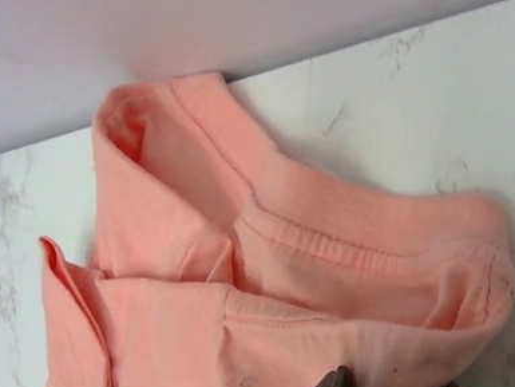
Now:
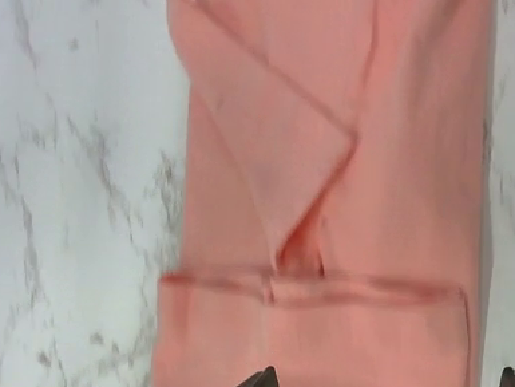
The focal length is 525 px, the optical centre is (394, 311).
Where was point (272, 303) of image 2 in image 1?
out of view
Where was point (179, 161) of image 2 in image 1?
out of view
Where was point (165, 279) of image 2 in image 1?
out of view
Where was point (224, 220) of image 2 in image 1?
out of view
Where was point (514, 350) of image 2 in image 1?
out of view
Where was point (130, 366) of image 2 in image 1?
out of view
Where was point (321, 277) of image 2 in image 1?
out of view
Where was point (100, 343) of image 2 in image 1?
out of view
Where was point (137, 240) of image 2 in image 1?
out of view
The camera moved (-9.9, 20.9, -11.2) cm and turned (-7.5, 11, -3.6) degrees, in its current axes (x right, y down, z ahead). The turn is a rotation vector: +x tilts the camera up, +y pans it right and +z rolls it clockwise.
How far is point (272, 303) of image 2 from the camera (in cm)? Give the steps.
Match in image 1: out of view, so can't triangulate
Depth by eye: about 32.7 cm
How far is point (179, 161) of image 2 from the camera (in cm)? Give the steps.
Match in image 1: out of view, so can't triangulate
Depth by eye: about 36.4 cm
